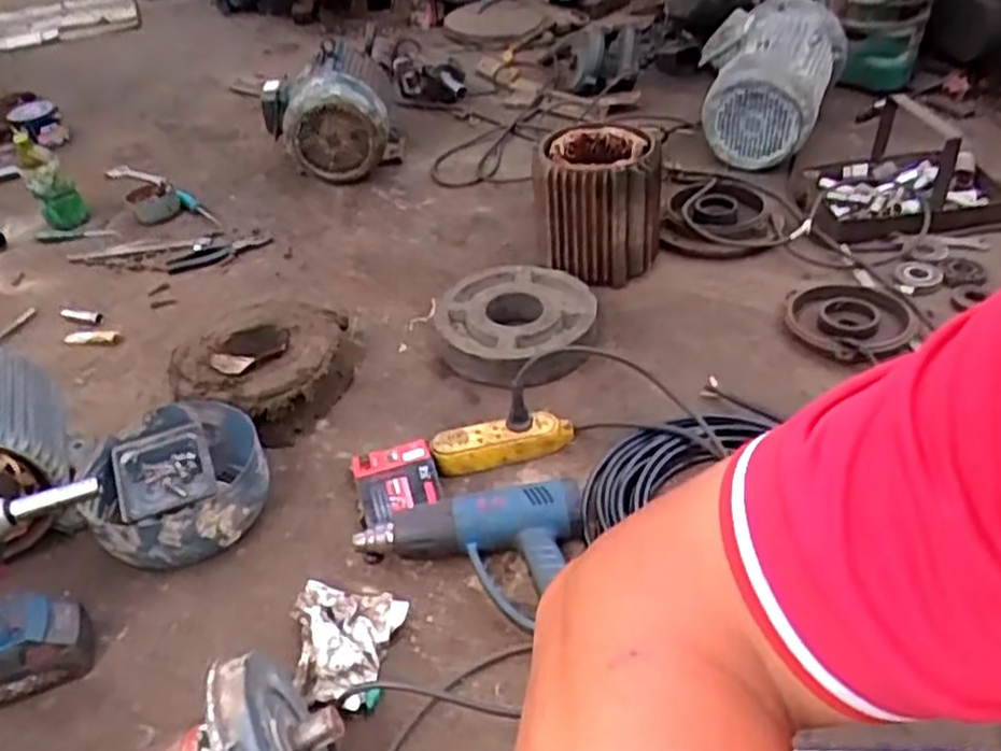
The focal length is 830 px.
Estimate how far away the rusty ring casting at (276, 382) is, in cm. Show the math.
Edges: (167, 371), (354, 371)
Actual size ~ 28.4 cm
Size in the image = 354 - 167 = 187 px
Distance from the camera = focal length * actual size / size in the image = 830 * 28.4 / 187 = 126.1 cm
